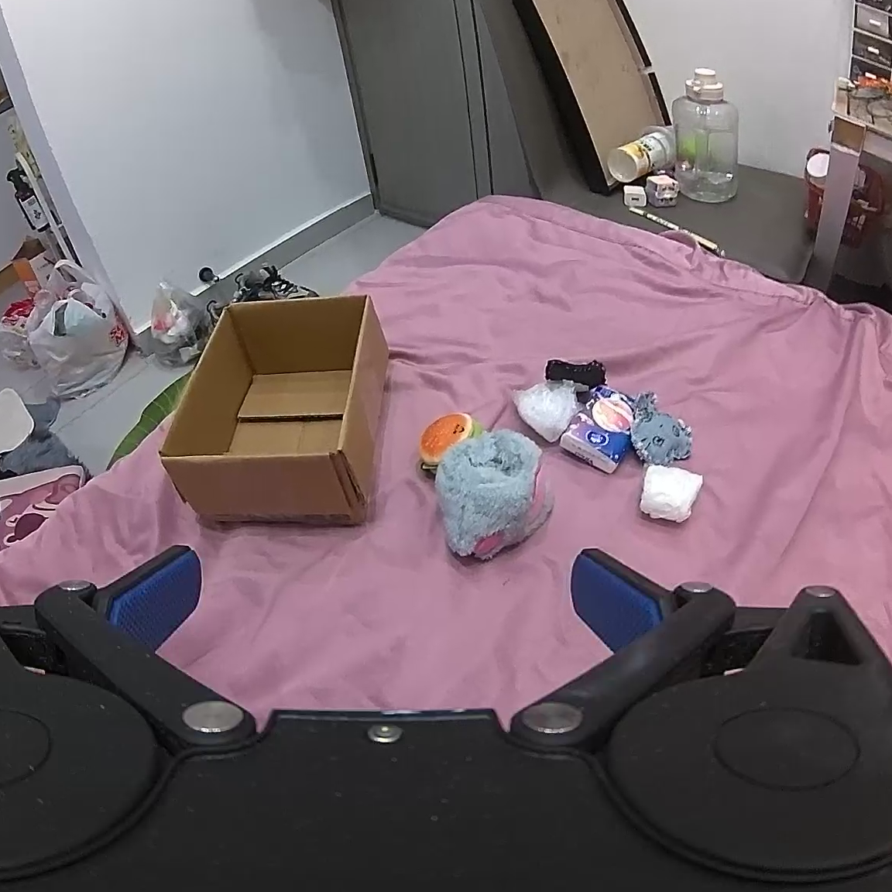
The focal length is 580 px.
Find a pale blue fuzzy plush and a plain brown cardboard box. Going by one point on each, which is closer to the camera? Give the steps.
Pale blue fuzzy plush: at (485, 476), depth ≈ 42.2 cm
Plain brown cardboard box: at (275, 423), depth ≈ 58.9 cm
Compare the depths: 42.2 < 58.9
Answer: pale blue fuzzy plush
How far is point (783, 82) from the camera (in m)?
0.778
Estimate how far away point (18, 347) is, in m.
1.567
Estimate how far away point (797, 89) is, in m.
0.763
